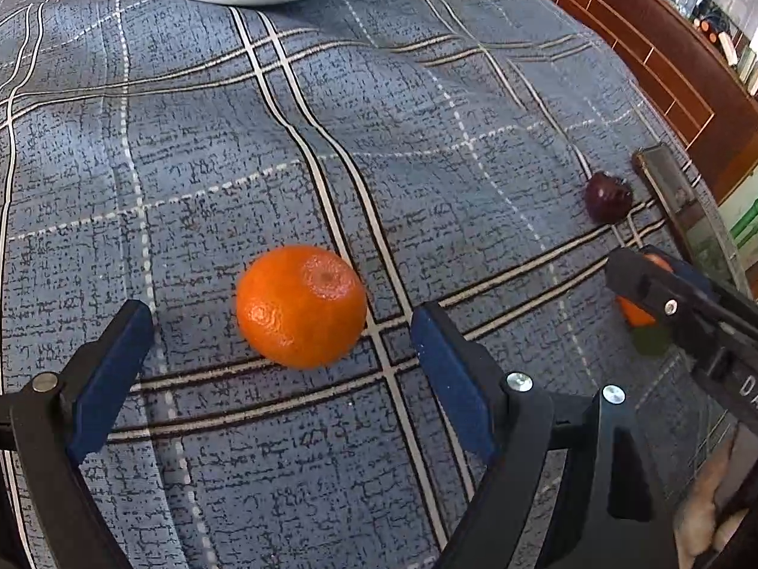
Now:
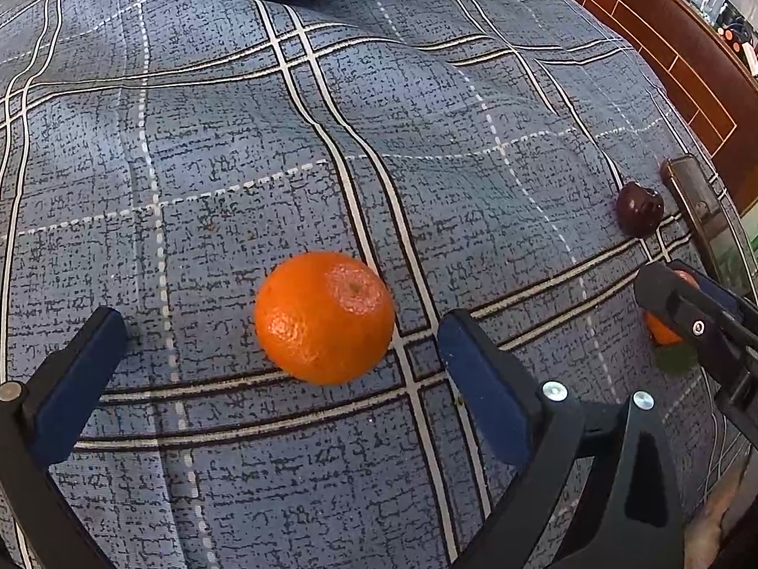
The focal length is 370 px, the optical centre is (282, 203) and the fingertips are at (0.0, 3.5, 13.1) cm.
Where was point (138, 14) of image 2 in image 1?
[117, 23]
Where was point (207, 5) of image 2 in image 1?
[184, 13]
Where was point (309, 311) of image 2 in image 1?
[285, 299]
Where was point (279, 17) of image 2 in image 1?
[253, 23]
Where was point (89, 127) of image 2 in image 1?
[73, 135]
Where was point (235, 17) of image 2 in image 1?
[211, 25]
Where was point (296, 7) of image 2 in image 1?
[269, 13]
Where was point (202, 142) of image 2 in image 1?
[182, 147]
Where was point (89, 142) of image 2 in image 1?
[74, 149]
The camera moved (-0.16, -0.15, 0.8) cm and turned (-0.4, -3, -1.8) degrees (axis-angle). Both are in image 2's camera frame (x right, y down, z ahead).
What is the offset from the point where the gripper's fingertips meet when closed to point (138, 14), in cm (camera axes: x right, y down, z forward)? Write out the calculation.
Match in image 1: (117, 23)
Lens distortion: too large to triangulate
Estimated depth: about 20.0 cm
Right of the camera: about -9.2 cm
Down from the camera: about -12.0 cm
Offset = (right, down, depth) - fingertips = (-9.2, -12.0, 20.0) - (0.0, 3.5, 13.1) = (-9.2, -15.5, 6.9) cm
Would closing now pinch that exact spot? no
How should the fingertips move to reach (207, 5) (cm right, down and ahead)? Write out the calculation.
Match in image 1: (184, 13)
Lens distortion: too large to triangulate
Estimated depth: about 19.1 cm
Right of the camera: about -4.4 cm
Down from the camera: about -11.6 cm
Offset = (right, down, depth) - fingertips = (-4.4, -11.6, 19.1) - (0.0, 3.5, 13.1) = (-4.4, -15.1, 6.0) cm
Would closing now pinch that exact spot? no
